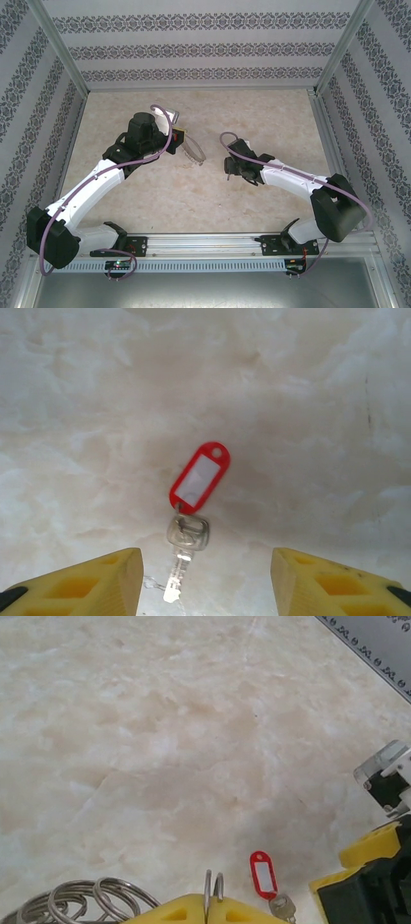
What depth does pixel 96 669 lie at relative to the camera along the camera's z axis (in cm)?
47.8

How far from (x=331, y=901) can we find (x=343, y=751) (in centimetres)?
28.8

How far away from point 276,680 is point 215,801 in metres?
0.23

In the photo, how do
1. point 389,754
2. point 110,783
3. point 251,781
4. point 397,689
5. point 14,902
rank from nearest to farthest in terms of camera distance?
point 389,754, point 14,902, point 110,783, point 251,781, point 397,689

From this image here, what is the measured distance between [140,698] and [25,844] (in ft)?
0.70

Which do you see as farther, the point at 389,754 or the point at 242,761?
the point at 242,761

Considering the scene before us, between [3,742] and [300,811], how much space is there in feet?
1.04

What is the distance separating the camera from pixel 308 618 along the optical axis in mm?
690

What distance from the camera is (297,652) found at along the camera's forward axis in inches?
24.42

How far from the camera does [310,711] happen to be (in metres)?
0.55

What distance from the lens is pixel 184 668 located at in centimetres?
52.5

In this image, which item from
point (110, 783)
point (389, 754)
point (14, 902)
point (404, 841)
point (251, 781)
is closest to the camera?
point (389, 754)

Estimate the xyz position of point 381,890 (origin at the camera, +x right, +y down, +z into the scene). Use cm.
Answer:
(11.0, 7.5, 24.8)

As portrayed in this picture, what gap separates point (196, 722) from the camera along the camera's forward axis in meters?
0.48

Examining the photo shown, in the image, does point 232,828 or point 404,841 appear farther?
point 232,828

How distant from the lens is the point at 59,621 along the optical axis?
0.51 meters

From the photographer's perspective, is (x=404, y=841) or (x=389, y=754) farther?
(x=404, y=841)

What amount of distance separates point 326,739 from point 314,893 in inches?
11.05

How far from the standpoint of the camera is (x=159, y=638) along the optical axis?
545 millimetres

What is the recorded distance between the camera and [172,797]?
1.334 feet

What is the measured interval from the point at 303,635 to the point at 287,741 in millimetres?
245

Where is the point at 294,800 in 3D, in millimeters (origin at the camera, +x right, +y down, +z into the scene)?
(100, 34, 451)

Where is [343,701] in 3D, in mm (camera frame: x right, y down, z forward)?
(201, -99, 582)
